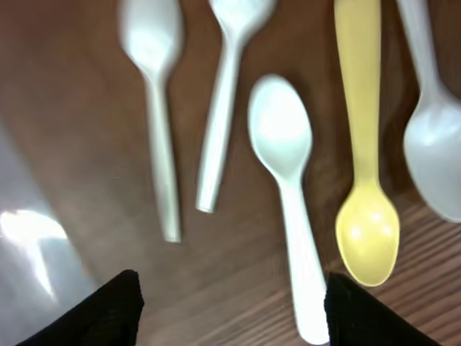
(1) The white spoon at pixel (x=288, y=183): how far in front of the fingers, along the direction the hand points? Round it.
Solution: 9 cm
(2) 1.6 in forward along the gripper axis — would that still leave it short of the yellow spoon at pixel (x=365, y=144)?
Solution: yes
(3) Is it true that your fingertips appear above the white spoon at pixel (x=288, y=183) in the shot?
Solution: no
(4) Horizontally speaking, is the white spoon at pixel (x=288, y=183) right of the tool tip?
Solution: yes
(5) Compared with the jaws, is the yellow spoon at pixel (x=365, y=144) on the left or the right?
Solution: right
